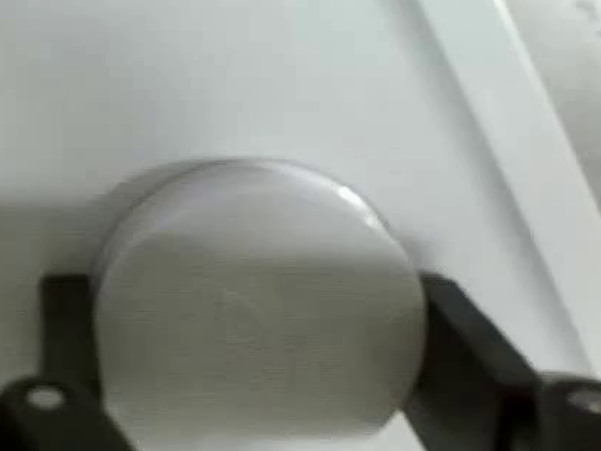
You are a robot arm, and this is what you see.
1. Next: the spot at pixel (575, 253) or the white lid @ (78, 28), which is closer to the camera?
the white lid @ (78, 28)
2. What is the distance between the camera and the spot at pixel (448, 272)? Answer in centimetres.
about 18.0 centimetres
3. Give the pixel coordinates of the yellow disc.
I can't see the yellow disc here.
4. Between the spot at pixel (483, 243) and the spot at pixel (393, 403), what's the distance? Answer in centimetres.
about 2.9 centimetres
